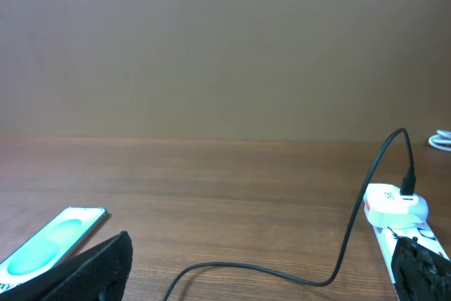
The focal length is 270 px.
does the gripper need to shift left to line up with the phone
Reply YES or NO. YES.
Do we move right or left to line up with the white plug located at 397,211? Right.
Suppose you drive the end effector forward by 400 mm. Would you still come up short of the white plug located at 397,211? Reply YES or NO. NO.
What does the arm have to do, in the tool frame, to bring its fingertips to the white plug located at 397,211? Right 161 mm, down 131 mm, forward 193 mm.
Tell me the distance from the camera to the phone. 342 mm.
